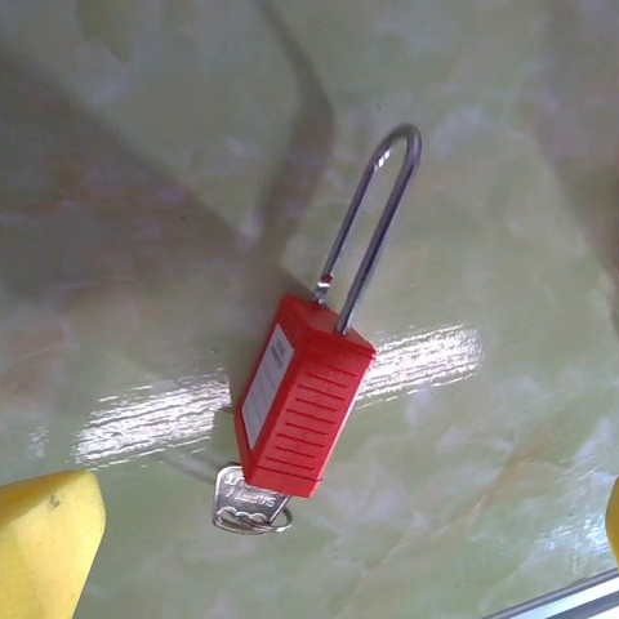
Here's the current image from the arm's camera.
As seen in the photo, from the red padlock the gripper is off to the right.
With respect to the key, the fingertips show up on the right side of the frame.
Toward the red padlock, the key must move in the image in this vertical direction: up.
